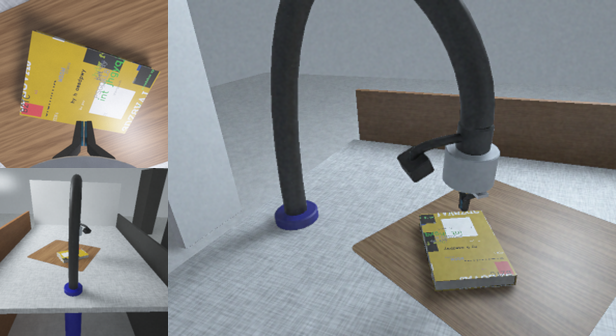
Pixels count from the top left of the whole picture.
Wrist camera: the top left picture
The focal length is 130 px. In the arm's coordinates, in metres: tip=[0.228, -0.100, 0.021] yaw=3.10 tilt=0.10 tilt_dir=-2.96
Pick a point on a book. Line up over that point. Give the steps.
Book: at (83, 84)
Going straight down, the gripper lands at: (78, 88)
Offset right in the image ≈ 0.007 m
Offset up in the image ≈ 0.005 m
Image right, in the arm's axes = (cos(yaw), sin(yaw)) = (cos(3.10), sin(3.10)) = (-0.999, 0.042)
Image up, in the arm's axes = (-sin(yaw), cos(yaw)) = (-0.042, -0.999)
Move = offset right × image right + offset up × image up = 0.007 × (-0.999, 0.042) + 0.005 × (-0.042, -0.999) = (-0.007, -0.005) m
Target = tip + move = (0.228, -0.100) + (-0.007, -0.005) = (0.221, -0.105) m
Distance to move = √((-0.007)² + (-0.005)²) = 0.009 m
Lined up to begin with (within 0.02 m)? 0.009 < 0.02, so yes
